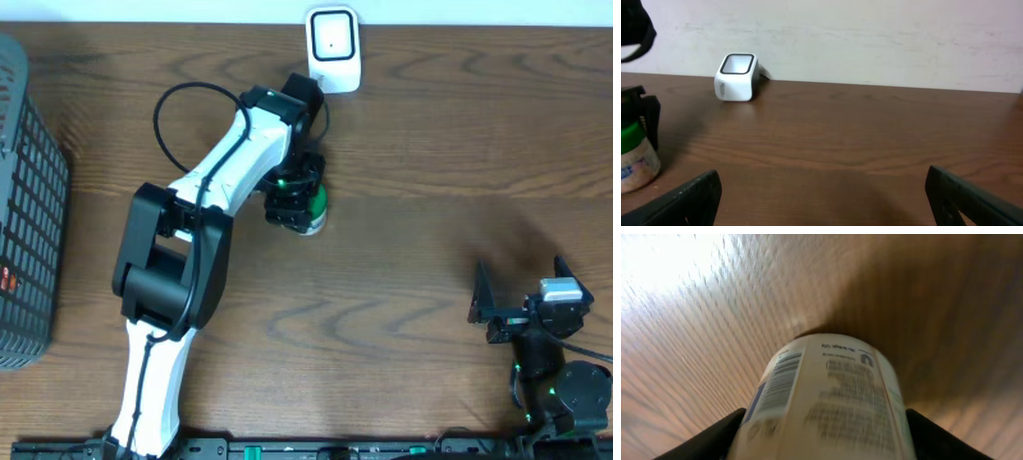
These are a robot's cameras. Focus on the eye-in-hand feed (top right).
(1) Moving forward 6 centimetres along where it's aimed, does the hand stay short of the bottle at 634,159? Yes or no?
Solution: yes
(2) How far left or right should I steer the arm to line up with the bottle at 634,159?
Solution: left by 23.7 centimetres
